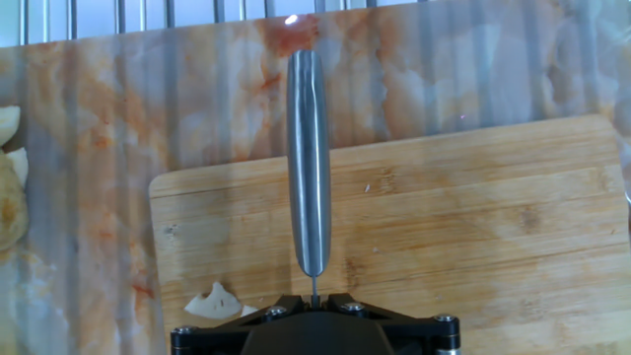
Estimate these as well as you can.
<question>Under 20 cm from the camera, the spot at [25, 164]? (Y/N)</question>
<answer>N.</answer>
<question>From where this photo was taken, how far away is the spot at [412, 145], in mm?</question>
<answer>322 mm.</answer>
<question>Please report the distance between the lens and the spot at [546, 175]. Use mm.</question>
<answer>317 mm.</answer>
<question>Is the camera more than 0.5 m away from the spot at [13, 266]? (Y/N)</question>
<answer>N.</answer>
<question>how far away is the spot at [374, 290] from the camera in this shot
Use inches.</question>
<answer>12.4 in.</answer>
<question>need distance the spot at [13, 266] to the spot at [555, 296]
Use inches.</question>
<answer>15.8 in.</answer>
